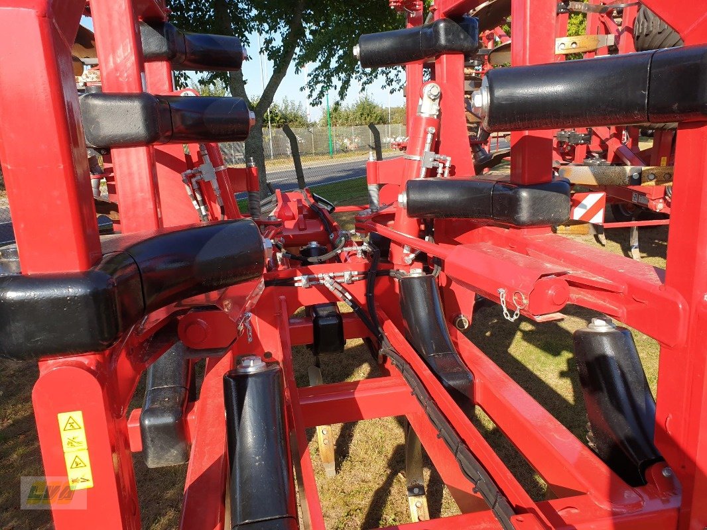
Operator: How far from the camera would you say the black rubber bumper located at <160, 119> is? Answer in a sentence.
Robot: Along the camera's viewing axis, the black rubber bumper located at <160, 119> is 159.1 cm out.
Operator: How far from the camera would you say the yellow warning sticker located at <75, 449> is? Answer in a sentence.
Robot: Along the camera's viewing axis, the yellow warning sticker located at <75, 449> is 137.0 cm out.
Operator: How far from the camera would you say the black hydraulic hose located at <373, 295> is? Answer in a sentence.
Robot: Along the camera's viewing axis, the black hydraulic hose located at <373, 295> is 254.1 cm out.
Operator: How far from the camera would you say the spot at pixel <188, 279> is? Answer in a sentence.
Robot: Along the camera's viewing axis, the spot at pixel <188, 279> is 150.8 cm out.
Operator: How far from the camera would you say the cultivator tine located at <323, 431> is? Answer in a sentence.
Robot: Along the camera's viewing axis, the cultivator tine located at <323, 431> is 276.3 cm out.
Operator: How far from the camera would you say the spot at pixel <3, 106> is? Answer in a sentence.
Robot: Along the camera's viewing axis, the spot at pixel <3, 106> is 127.3 cm out.
